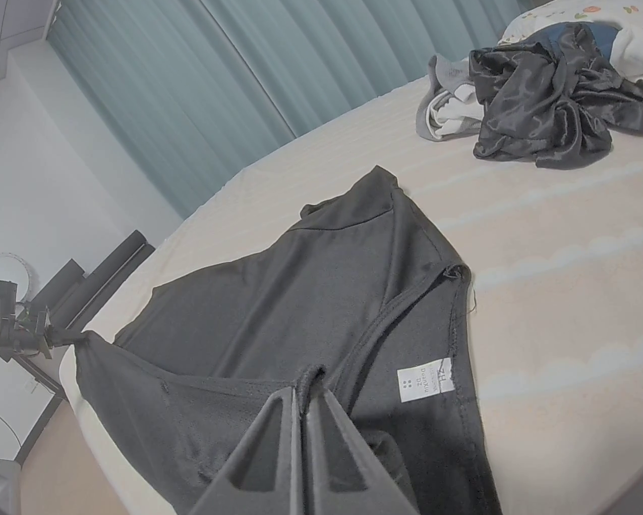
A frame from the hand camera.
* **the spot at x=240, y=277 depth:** 37.2 cm
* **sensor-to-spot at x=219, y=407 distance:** 18.2 cm
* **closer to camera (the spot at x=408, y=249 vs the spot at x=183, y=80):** the spot at x=408, y=249
